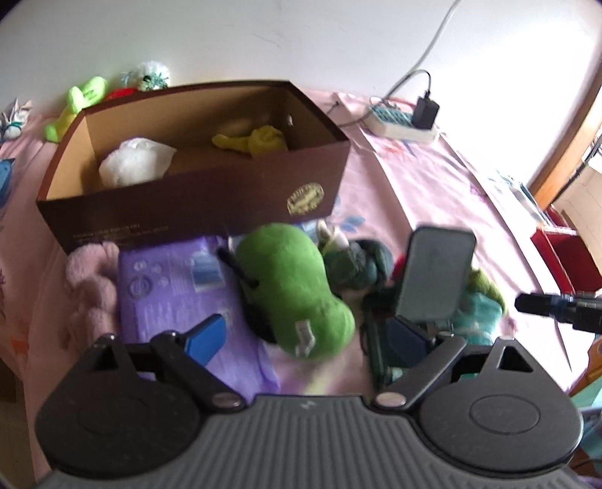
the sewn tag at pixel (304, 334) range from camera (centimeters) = 18.0
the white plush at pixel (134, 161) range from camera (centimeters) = 28.4
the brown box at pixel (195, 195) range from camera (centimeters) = 22.5
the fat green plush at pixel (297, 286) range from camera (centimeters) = 20.2
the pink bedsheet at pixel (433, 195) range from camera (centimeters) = 44.5
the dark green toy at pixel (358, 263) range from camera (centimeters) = 26.5
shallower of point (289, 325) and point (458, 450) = point (458, 450)
